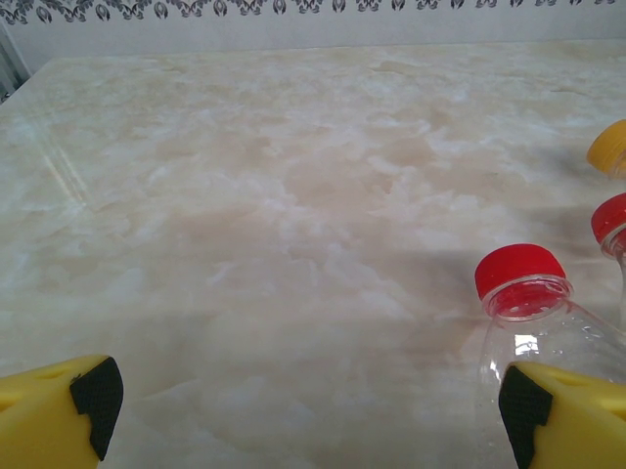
Depth estimate for the red-labelled bottle at x=553, y=339, please. (in metres) Number only.
0.171
Measure the sideways offset of the red-labelled bottle at x=553, y=339 from the jaws. (in metres)
right: 0.109
